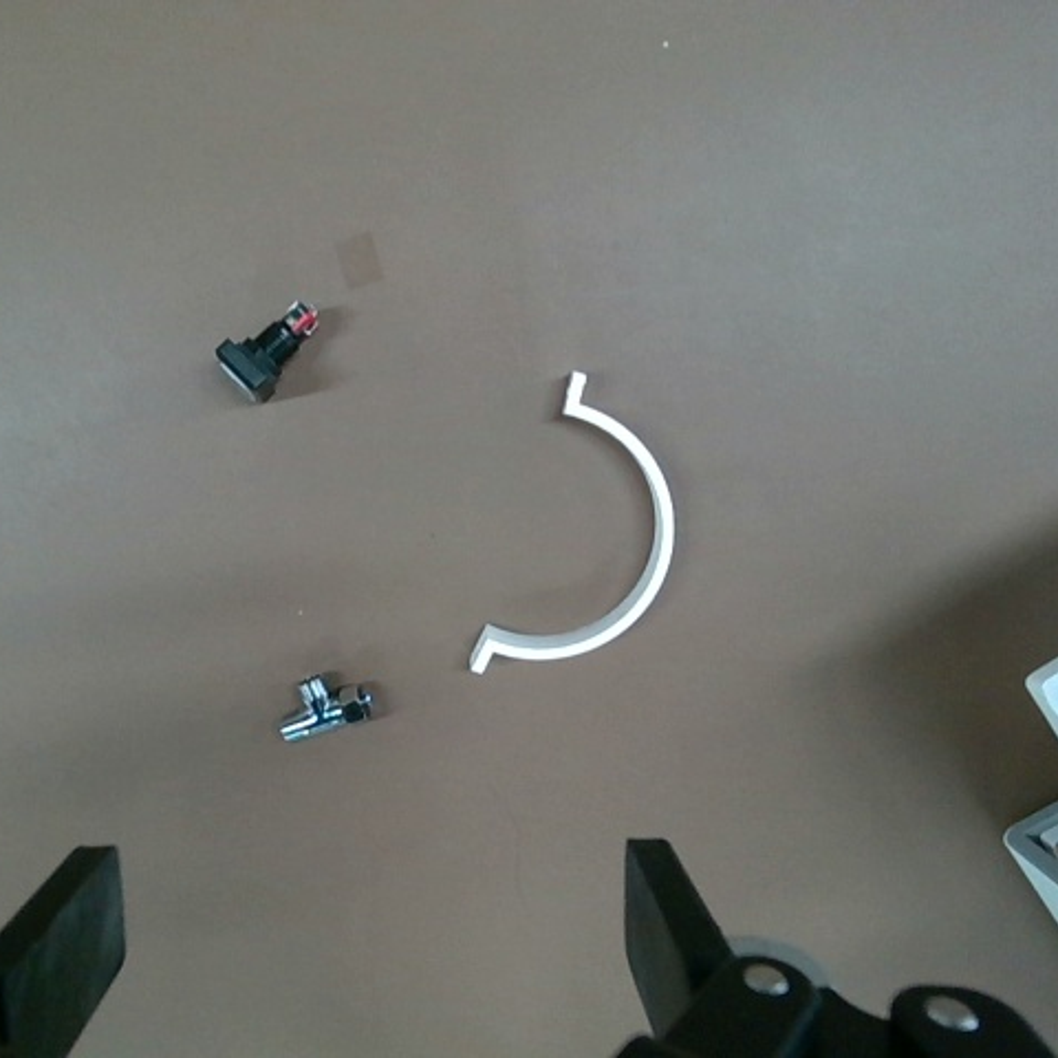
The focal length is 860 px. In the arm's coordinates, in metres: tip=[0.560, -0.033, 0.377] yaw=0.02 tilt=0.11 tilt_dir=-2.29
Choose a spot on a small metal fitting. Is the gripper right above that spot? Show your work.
Small metal fitting: at (325, 710)
Going straight down, the gripper lands at: (460, 535)
Offset right in the picture ≈ -0.087 m
Offset up in the picture ≈ -0.109 m
Picture right, in the arm's axes = (cos(yaw), sin(yaw)) = (cos(0.02), sin(0.02)) = (1.000, 0.020)
Picture up, in the arm's axes = (-sin(yaw), cos(yaw)) = (-0.020, 1.000)
Move = offset right × picture right + offset up × picture up = -0.087 × (1.000, 0.020) + (-0.109) × (-0.020, 1.000) = (-0.085, -0.111) m
Goal = tip + move = (0.560, -0.033) + (-0.085, -0.111) = (0.475, -0.144) m
Length of the move = √((-0.085)² + (-0.111)²) = 0.140 m
Lined up (within 0.02 m)? 0.140 ≥ 0.02, so no
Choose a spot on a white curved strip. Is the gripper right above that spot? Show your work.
White curved strip: at (497, 640)
Going straight down, the gripper lands at: (460, 535)
Offset right in the picture ≈ 0.022 m
Offset up in the picture ≈ -0.064 m
Picture right, in the arm's axes = (cos(yaw), sin(yaw)) = (cos(0.02), sin(0.02)) = (1.000, 0.020)
Picture up, in the arm's axes = (-sin(yaw), cos(yaw)) = (-0.020, 1.000)
Move = offset right × picture right + offset up × picture up = 0.022 × (1.000, 0.020) + (-0.064) × (-0.020, 1.000) = (0.023, -0.064) m
Goal = tip + move = (0.560, -0.033) + (0.023, -0.064) = (0.583, -0.097) m
Length of the move = √(0.023² + (-0.064)²) = 0.068 m
Lined up (within 0.02 m)? 0.068 ≥ 0.02, so no
